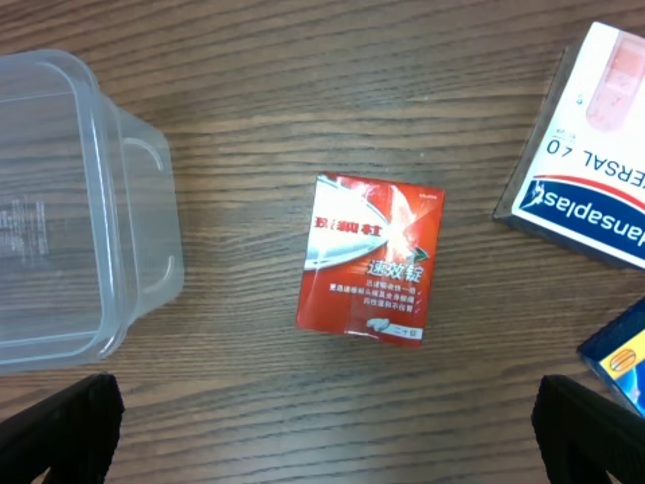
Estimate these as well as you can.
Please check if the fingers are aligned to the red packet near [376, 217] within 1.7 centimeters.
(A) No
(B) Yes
A
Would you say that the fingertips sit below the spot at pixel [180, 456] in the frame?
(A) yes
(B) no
B
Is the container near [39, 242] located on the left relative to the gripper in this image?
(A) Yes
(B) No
A
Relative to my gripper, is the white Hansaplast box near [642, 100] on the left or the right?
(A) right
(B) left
A
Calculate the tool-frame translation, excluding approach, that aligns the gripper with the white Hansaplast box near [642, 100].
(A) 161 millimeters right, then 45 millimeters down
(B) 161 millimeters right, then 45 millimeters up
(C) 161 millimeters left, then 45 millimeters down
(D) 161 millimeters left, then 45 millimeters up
B
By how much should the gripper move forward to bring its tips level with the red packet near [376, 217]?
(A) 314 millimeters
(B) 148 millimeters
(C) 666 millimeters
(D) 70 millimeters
B
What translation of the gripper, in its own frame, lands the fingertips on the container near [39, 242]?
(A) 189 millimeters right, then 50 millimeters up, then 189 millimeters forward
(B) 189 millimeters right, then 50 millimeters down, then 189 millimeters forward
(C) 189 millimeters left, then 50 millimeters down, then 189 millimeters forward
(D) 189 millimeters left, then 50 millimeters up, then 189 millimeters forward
C
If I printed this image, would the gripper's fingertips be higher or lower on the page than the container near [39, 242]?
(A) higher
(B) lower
B
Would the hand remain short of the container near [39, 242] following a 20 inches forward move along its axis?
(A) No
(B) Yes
A
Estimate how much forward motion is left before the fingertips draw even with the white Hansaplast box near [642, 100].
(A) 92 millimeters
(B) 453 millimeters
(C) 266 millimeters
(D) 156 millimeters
D
